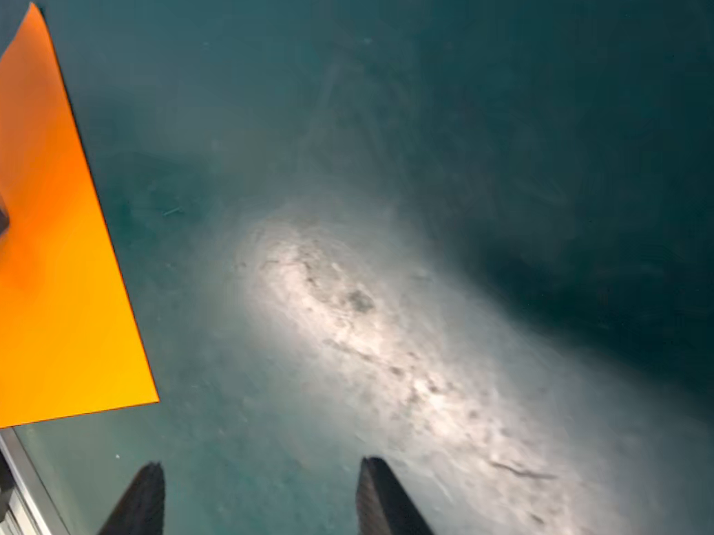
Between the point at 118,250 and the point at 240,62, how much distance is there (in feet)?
0.348

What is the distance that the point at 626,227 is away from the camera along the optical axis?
0.118 metres

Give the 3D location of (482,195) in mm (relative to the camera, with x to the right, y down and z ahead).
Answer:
(30, -18, 129)

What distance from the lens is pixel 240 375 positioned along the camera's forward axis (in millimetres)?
180

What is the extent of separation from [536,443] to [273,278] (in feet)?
0.287

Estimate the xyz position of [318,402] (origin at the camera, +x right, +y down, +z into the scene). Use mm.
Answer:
(-15, 43, 166)

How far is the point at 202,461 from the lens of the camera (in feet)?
0.658

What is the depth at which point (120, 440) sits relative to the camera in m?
0.229

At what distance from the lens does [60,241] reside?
0.223m

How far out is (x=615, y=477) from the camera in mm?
131

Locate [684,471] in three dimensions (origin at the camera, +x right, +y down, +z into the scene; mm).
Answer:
(68, 41, 125)

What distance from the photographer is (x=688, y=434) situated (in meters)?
0.123

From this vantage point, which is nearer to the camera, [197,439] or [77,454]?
[197,439]

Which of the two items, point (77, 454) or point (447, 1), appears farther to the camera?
point (77, 454)

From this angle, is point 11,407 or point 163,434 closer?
point 163,434

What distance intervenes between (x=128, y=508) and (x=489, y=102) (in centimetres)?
11.5

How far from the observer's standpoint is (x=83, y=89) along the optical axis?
0.191m

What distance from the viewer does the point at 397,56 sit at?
13.0 centimetres

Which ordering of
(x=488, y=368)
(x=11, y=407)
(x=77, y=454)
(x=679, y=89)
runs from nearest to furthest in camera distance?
(x=679, y=89) < (x=488, y=368) < (x=77, y=454) < (x=11, y=407)

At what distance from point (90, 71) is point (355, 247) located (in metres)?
0.150

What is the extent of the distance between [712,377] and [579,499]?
0.136ft

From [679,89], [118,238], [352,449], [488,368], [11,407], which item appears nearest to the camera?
[679,89]
